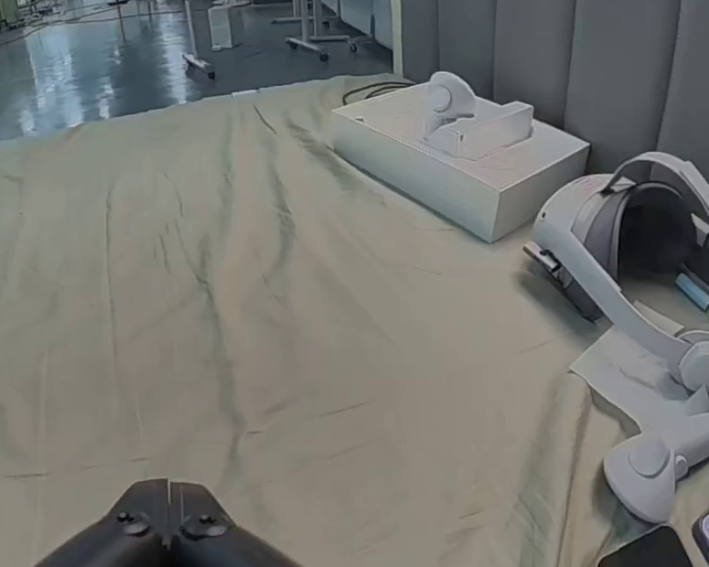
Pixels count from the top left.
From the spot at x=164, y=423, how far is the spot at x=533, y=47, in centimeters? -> My estimate is 66.9 centimeters.
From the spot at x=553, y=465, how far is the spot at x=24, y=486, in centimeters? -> My estimate is 36.3 centimeters.
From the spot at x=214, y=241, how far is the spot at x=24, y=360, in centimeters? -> My estimate is 23.5 centimeters.
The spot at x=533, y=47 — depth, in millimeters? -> That's 679 millimeters.
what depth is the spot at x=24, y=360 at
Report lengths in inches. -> Roughly 14.7 inches from the viewpoint.
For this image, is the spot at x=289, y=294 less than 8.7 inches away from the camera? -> no
